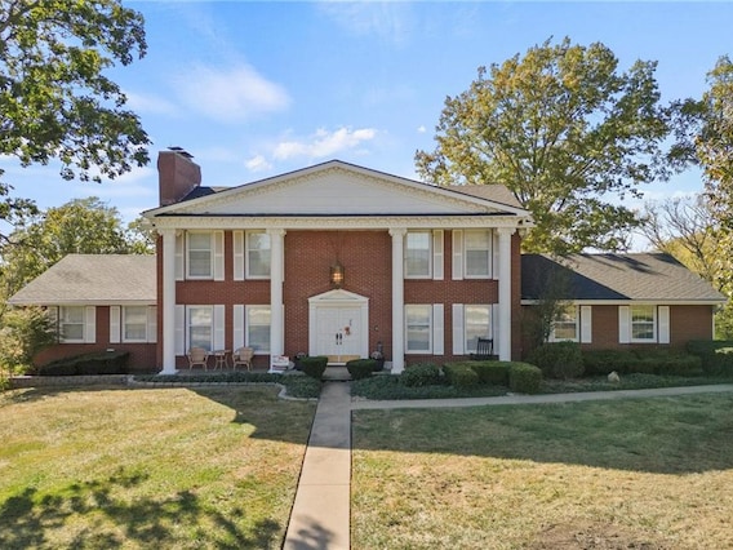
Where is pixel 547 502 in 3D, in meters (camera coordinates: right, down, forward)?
(2.69, 3.38, 7.36)

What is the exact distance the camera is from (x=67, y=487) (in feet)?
27.1

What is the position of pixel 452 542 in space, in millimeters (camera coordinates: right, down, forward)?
(1076, 3355, 6217)

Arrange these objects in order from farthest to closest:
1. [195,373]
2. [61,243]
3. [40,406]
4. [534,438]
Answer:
[61,243], [195,373], [40,406], [534,438]

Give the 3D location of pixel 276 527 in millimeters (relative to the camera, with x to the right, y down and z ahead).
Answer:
(-1200, 3377, 6655)

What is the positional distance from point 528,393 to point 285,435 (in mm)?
8405

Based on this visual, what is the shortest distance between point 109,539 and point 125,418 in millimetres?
7118

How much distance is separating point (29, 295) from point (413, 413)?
59.0ft

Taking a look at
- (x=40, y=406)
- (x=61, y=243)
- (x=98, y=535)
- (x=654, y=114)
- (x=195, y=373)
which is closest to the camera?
(x=98, y=535)

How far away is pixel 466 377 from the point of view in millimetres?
15944

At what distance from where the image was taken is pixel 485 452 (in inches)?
386

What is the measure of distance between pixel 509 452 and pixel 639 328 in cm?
1479

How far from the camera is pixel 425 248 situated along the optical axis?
20.8 meters

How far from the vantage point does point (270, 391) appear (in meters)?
16.1

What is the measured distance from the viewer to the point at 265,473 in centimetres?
870

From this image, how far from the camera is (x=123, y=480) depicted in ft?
27.8

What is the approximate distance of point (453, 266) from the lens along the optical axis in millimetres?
20591

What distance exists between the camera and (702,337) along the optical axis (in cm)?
2119

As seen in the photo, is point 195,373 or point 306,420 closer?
point 306,420

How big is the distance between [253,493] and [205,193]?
17555 mm

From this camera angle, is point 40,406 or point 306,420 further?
point 40,406

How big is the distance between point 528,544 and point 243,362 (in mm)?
15568
